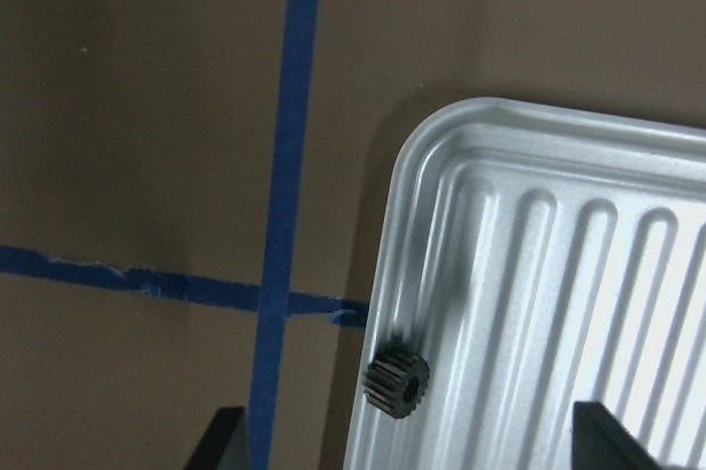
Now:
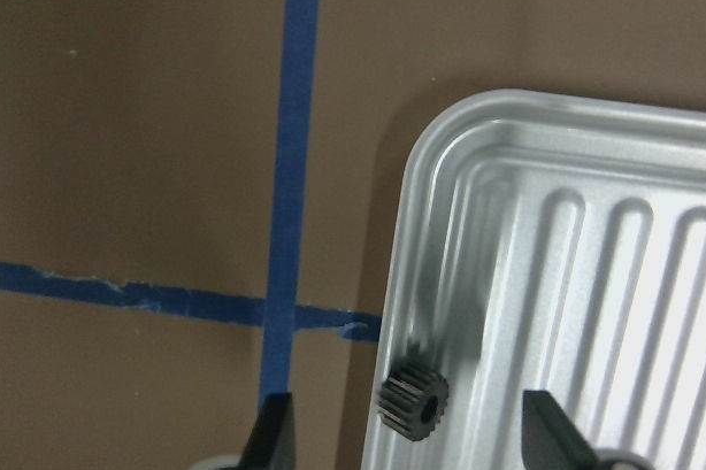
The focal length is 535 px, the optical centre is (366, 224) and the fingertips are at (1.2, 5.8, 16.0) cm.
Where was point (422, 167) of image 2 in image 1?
[409, 166]
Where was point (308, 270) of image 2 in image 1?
[302, 260]
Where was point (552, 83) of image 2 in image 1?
[529, 92]
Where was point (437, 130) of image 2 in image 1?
[424, 132]
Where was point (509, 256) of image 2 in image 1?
[487, 250]
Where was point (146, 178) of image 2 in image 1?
[150, 171]
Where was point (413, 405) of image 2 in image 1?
[396, 384]
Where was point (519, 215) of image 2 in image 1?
[496, 212]
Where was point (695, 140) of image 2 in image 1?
[656, 148]
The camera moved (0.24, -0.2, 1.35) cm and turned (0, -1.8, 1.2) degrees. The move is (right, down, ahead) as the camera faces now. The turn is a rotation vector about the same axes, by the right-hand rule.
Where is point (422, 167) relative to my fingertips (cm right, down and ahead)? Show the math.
Same point in image 1: (409, 166)
Lens distortion: small
With the camera's turn undone = (409, 166) rotated by (0, 1.8, -1.2) degrees = (425, 165)
Shift in x = 425 - 422 = 3 px, too small to triangulate
Depth by eye ~ 15.5 cm
Right of the camera = (x - centre x) * depth / focal length = (422 - 366) * 15.5 / 535 = 1.6 cm
Down from the camera = (y - centre y) * depth / focal length = (167 - 224) * 15.5 / 535 = -1.7 cm
Offset = (right, down, depth) - fingertips = (1.6, -1.7, 15.5) - (1.2, 5.8, 16.0) = (0.4, -7.5, -0.5) cm
Between the fingers? no
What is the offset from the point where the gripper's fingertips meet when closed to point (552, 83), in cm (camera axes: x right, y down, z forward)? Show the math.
Same point in image 1: (529, 92)
Lens distortion: small
With the camera's turn undone = (529, 92) rotated by (0, 1.8, -1.2) degrees = (545, 87)
Shift in x = 545 - 552 = -7 px, too small to triangulate
Depth by eye ~ 15.8 cm
Right of the camera = (x - centre x) * depth / focal length = (552 - 366) * 15.8 / 535 = 5.5 cm
Down from the camera = (y - centre y) * depth / focal length = (83 - 224) * 15.8 / 535 = -4.2 cm
Offset = (right, down, depth) - fingertips = (5.5, -4.2, 15.8) - (1.2, 5.8, 16.0) = (4.3, -10.0, -0.2) cm
Between the fingers? no
